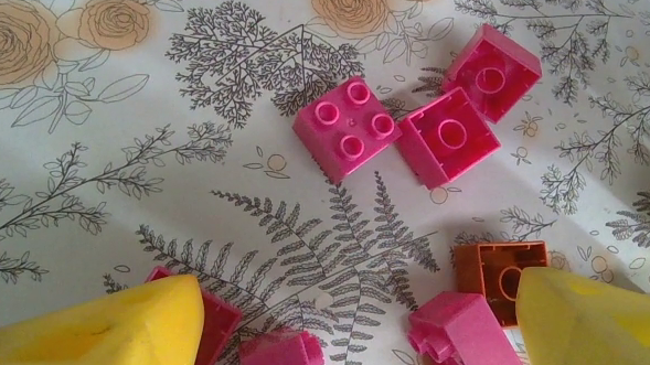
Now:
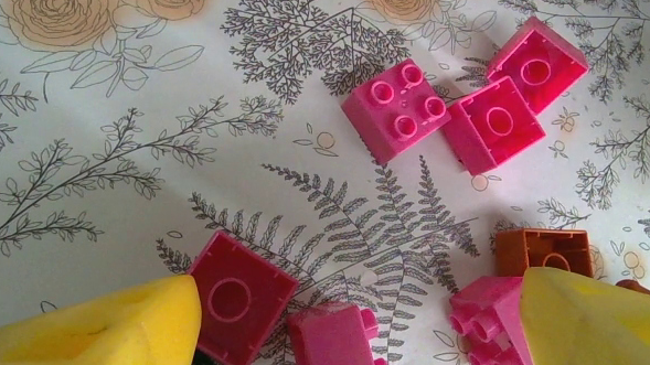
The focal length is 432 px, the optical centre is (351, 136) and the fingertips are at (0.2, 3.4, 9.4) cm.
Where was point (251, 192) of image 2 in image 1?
[200, 220]
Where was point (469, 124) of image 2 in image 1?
[420, 139]
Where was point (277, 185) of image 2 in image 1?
[227, 212]
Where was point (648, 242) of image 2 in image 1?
[616, 244]
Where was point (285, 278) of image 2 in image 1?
[227, 310]
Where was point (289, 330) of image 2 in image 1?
[242, 359]
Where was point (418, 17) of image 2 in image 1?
[372, 29]
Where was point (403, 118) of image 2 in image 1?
[349, 138]
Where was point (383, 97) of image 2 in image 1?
[328, 118]
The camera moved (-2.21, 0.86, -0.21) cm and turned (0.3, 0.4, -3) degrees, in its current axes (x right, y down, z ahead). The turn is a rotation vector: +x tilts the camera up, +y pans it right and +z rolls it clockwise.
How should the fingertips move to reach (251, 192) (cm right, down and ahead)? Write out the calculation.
In image 1: (200, 220)
Lens distortion: small
With the camera's turn undone = (200, 220) rotated by (-0.3, -0.4, 3) degrees = (192, 214)
Shift in x = 192 − 251 = -59 px
Pixels from centre = 192 − 351 = -159 px
Depth = (focal length × move right − pixels from centre × move ahead) ÷ shift = (432 × (-2.21) − (-159) × (-0.21)) ÷ (-59) = (-954.72 − 33.39) ÷ (-59) = -988.11 ÷ (-59) = 16.7 cm
Right of the camera = (x − centre x) × depth ÷ focal length = (251 − 351) × 16.7 ÷ 432 = -3.9 cm
Down from the camera = (y − centre y) × depth ÷ focal length = (192 − 136) × 16.7 ÷ 432 = 2.2 cm
From the fingertips = (right, down, depth) − fingertips = (-3.9, 2.2, 16.7) − (0.2, 3.4, 9.4) = (-4.1, -1.2, 7.3) cm
If I closed now, would that point be between the fingertips? no
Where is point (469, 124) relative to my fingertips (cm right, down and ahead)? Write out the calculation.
In image 1: (420, 139)
Lens distortion: small
With the camera's turn undone = (420, 139) rotated by (-0.3, -0.4, 3) degrees = (417, 145)
Shift in x = 417 − 469 = -52 px
Pixels from centre = 417 − 351 = 66 px
Depth = (focal length × move right − pixels from centre × move ahead) ÷ shift = (432 × (-2.21) − 66 × (-0.21)) ÷ (-52) = (-954.72 − (-13.86)) ÷ (-52) = -940.86 ÷ (-52) = 18.1 cm
Right of the camera = (x − centre x) × depth ÷ focal length = (469 − 351) × 18.1 ÷ 432 = 4.9 cm
Down from the camera = (y − centre y) × depth ÷ focal length = (124 − 136) × 18.1 ÷ 432 = -0.5 cm
From the fingertips = (right, down, depth) − fingertips = (4.9, -0.5, 18.1) − (0.2, 3.4, 9.4) = (4.7, -3.9, 8.7) cm
If I closed now, would that point be between the fingertips? no
